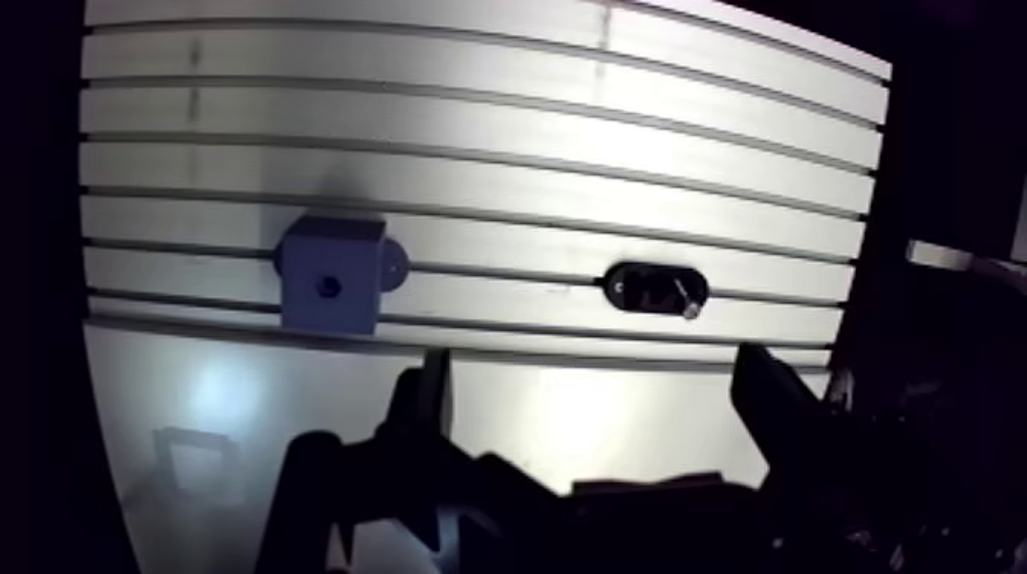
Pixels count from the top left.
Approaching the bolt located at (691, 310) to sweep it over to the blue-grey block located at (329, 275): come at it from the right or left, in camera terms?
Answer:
right
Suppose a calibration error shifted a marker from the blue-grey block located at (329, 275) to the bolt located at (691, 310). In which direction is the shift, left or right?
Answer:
right
